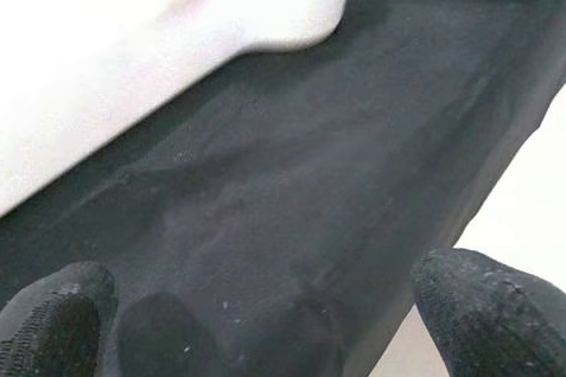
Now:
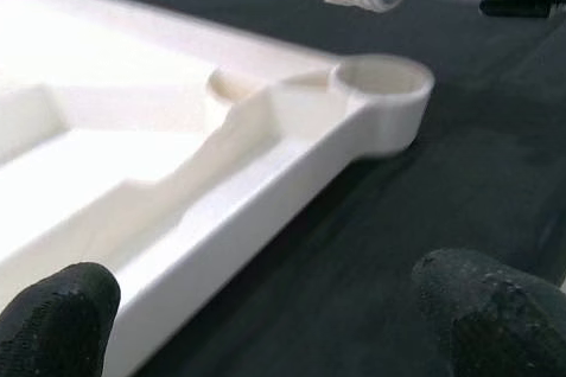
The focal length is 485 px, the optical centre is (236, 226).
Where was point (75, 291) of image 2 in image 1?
on the gripper
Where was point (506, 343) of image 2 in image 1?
on the gripper
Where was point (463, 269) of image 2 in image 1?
on the gripper
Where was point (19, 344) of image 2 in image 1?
on the gripper
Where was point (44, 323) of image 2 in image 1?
on the gripper
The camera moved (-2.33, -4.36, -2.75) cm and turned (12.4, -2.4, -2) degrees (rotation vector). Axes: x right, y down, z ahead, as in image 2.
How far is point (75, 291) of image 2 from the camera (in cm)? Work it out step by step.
Match in image 1: it moves with the camera, so can't triangulate
Estimated depth ≈ 8.2 cm
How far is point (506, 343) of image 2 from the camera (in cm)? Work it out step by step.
Match in image 1: it moves with the camera, so can't triangulate
Estimated depth ≈ 7.3 cm
